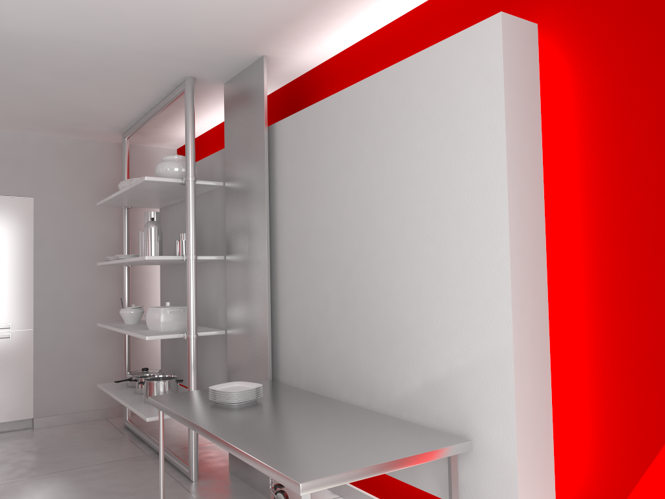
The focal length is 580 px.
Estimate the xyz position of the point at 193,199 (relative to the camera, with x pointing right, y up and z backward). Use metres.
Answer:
(-0.90, 0.33, -3.73)

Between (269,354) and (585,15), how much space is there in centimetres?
232

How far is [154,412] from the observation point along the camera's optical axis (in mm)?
3754

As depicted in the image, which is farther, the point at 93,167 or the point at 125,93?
the point at 93,167

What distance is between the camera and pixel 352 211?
2.78 m

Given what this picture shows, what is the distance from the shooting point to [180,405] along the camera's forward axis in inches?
108

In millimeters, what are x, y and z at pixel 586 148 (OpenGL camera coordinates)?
(917, 365, -2083)

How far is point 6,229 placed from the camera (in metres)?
4.99

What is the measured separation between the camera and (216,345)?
418 cm

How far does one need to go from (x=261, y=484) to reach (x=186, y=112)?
93.1 inches

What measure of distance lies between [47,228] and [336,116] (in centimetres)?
347

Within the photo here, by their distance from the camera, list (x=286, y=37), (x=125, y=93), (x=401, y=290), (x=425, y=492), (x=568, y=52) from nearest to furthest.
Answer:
(x=568, y=52)
(x=401, y=290)
(x=425, y=492)
(x=286, y=37)
(x=125, y=93)

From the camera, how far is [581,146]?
82.5 inches

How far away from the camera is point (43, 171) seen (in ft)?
17.0

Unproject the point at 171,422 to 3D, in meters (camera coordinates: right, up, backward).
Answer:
(-1.44, -1.55, -5.17)

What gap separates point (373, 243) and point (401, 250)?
0.20 metres

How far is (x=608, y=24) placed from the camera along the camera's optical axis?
202 cm

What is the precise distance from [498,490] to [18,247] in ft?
15.0

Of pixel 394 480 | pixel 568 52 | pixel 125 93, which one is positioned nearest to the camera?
pixel 568 52

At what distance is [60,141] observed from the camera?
5264 mm

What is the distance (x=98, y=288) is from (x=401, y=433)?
4052mm

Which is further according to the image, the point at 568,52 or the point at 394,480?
the point at 394,480

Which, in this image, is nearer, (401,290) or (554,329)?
(554,329)
